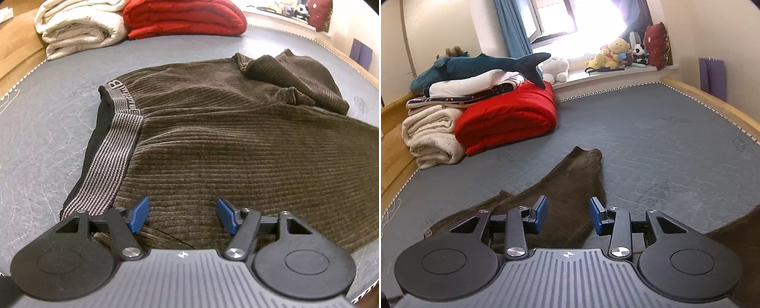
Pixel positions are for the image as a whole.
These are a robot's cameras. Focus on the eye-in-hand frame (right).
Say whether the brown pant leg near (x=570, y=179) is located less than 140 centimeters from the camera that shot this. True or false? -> true
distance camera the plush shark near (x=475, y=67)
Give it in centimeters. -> Maybe 90.4 centimeters.
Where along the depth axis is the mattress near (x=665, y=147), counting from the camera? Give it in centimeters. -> Close to 58.3 centimeters.
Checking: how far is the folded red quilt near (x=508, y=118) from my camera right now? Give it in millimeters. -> It's about 838 millimeters away.
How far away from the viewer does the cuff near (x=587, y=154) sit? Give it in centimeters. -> The cuff near (x=587, y=154) sits about 61.2 centimeters away.
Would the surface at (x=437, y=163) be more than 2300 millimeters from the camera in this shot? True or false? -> false
